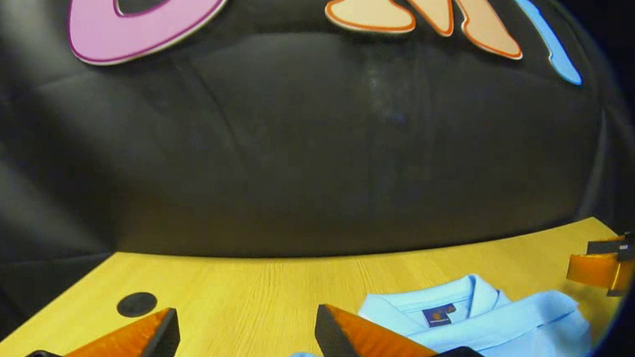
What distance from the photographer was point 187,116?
27.5 centimetres

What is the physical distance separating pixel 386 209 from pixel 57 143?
0.480 meters

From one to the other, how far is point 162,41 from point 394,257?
0.433m

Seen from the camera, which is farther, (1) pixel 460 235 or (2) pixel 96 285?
(1) pixel 460 235

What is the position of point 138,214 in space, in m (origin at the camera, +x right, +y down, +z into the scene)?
(-0.241, 0.052, 0.299)

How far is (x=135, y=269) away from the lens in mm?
293

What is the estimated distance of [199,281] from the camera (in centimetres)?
28.3

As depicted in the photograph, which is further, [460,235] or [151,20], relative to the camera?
[460,235]

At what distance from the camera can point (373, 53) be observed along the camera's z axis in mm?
278

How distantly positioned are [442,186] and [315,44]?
0.249 m

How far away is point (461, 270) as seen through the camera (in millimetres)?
304

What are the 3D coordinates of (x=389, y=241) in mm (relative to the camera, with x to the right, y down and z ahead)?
(100, 92, 343)

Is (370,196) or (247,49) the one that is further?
(370,196)

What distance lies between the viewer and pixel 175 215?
1.004 ft

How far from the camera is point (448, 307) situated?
0.758 ft

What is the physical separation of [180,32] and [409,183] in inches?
13.59

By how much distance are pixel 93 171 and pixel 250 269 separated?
0.272 meters

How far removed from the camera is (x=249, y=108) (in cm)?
28.2

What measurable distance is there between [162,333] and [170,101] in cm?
27.9

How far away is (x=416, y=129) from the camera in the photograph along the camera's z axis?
30.7 cm

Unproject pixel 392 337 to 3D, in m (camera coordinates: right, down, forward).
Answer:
(0.043, 0.084, 0.105)
